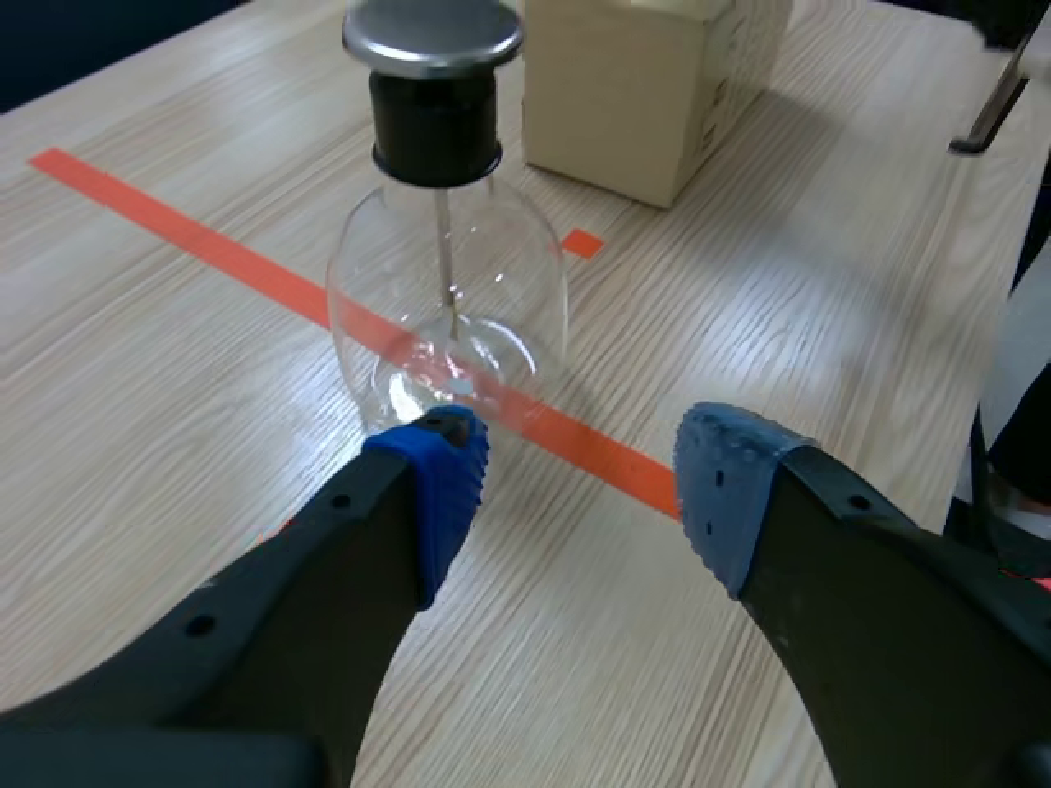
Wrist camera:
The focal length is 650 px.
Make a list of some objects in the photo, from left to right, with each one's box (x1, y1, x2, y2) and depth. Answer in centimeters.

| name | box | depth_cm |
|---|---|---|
| clear glass jar | [327, 177, 568, 433] | 21.8 |
| beige cardboard box | [522, 0, 792, 207] | 33.6 |

